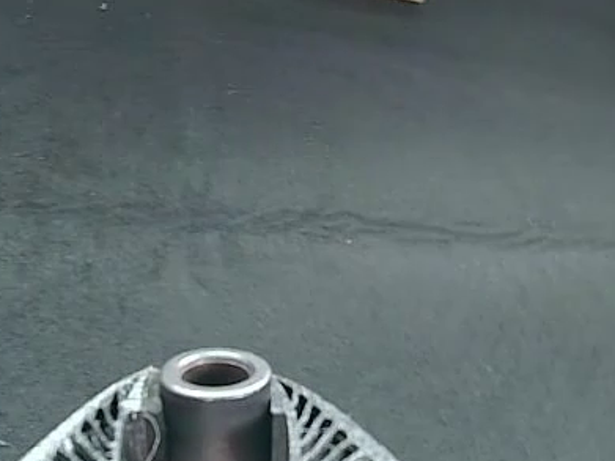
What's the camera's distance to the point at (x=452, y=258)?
412mm.
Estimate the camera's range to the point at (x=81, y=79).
378mm.
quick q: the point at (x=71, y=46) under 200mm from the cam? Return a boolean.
False
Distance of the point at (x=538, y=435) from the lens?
368mm.
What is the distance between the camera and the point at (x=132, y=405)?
117mm.
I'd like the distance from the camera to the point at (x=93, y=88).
377mm.
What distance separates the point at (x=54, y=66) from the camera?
374mm.
